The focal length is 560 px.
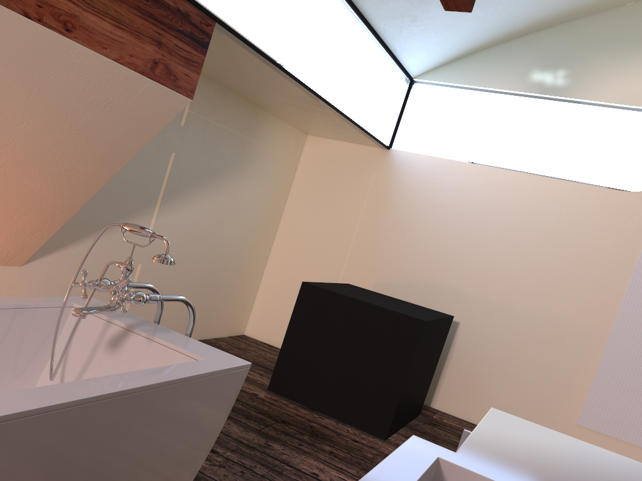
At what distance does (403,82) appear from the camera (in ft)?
15.2

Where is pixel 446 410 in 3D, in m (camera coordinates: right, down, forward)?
(0.98, 1.16, 4.35)

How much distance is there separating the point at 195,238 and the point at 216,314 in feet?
2.70

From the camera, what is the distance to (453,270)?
436 centimetres

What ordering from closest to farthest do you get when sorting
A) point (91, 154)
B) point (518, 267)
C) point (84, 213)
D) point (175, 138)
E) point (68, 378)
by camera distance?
point (68, 378)
point (91, 154)
point (84, 213)
point (175, 138)
point (518, 267)

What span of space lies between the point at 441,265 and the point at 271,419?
6.30 ft

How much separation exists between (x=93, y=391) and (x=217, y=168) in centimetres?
294

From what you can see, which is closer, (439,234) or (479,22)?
(479,22)

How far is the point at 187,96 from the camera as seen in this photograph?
97.7 inches

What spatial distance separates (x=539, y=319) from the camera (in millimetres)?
4075

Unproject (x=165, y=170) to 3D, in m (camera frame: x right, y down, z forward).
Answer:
(-1.01, -0.60, 3.60)

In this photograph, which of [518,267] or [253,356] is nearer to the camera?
[518,267]

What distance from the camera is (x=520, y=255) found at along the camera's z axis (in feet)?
13.6

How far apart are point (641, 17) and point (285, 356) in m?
3.48

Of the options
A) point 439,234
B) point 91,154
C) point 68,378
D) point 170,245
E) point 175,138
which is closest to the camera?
point 68,378

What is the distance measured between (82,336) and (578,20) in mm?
4086

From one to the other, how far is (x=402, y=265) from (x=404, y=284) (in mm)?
154

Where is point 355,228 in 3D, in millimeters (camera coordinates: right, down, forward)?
(297, -294, 4736)

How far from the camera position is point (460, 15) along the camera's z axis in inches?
153

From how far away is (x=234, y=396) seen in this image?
6.08 ft

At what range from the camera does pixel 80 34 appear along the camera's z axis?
6.40 feet

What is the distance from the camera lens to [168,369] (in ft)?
5.21
